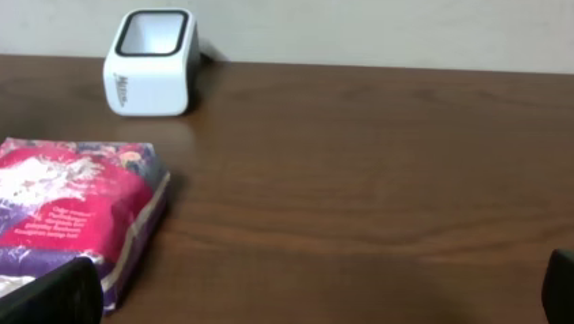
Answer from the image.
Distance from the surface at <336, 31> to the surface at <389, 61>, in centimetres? 8.3 centimetres
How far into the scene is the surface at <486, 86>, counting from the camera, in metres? 0.532 metres
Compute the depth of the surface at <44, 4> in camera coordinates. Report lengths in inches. 23.7 inches
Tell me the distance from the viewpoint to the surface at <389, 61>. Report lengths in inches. 23.0 inches
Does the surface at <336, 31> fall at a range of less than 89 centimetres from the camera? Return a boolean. True
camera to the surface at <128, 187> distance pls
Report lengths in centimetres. 30.8 centimetres
